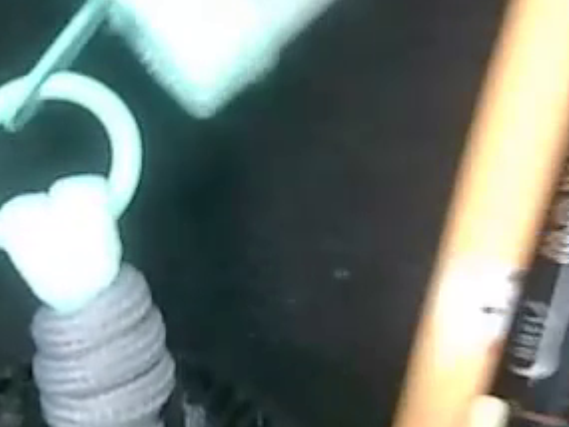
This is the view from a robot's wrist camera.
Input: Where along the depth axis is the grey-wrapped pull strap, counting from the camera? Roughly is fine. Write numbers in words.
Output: one hundred seventeen millimetres
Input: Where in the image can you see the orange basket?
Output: not in this picture
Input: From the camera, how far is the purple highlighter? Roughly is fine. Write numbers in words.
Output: no purple highlighter visible
